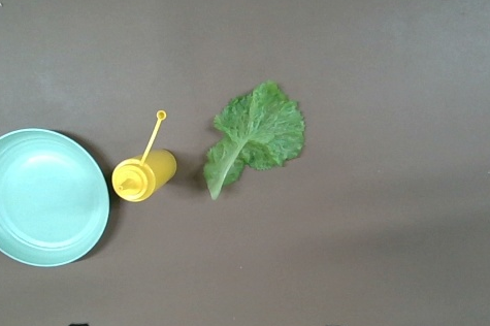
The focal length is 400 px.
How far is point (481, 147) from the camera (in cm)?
55.6
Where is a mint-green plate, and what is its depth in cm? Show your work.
Pixel: (39, 194)
Endpoints: (39, 129), (39, 265)
Apparent size = 265 − 129 = 136 px
True size ≈ 19.6 cm
Depth = focal length × true size / apparent size = 400 × 19.6 / 136 = 57.6 cm
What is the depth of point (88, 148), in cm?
56.8
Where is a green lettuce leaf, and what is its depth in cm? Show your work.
Pixel: (261, 124)
Endpoints: (207, 156), (299, 111)
Apparent size = √((299 − 207)² + (156 − 111)²) = 102 px
True size ≈ 14.0 cm
Depth = focal length × true size / apparent size = 400 × 14.0 / 102 = 54.9 cm
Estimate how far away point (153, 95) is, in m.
0.55
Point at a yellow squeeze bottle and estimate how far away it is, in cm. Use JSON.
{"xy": [142, 173], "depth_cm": 42.3}
